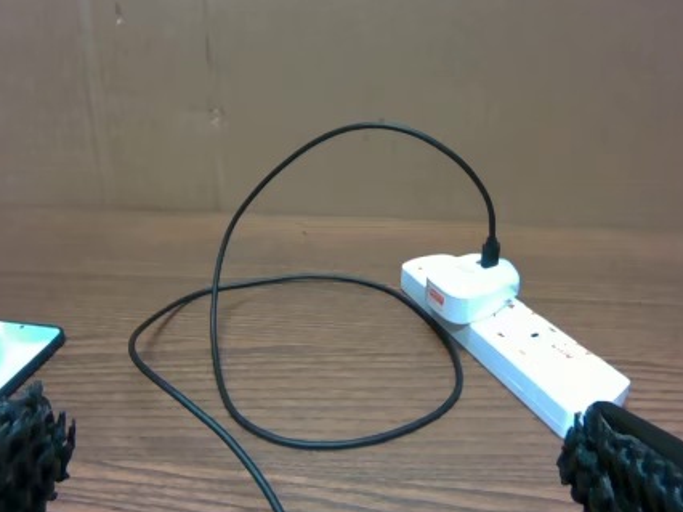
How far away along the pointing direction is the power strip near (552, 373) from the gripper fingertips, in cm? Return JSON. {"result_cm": 20.2}
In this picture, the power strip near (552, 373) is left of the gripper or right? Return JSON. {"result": "right"}
